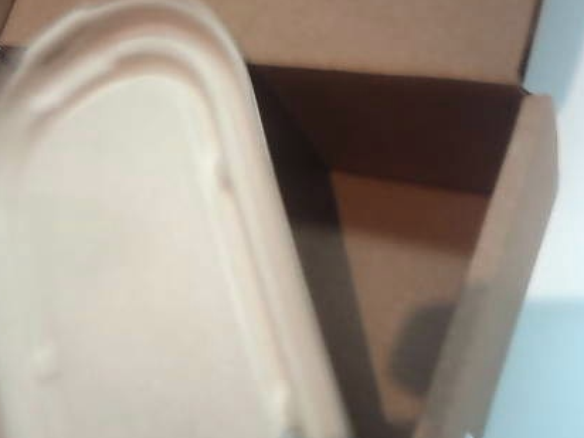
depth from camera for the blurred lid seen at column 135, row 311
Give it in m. That's 0.195 m.
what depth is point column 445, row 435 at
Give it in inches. It's about 5.2 in away.
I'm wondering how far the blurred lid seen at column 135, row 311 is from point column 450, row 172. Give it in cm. About 10.5 cm, straight-line.
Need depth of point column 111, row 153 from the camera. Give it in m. It's roughly 0.207 m from the lens.
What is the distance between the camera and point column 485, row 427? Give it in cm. Close to 18.2 cm.
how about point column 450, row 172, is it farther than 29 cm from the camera no
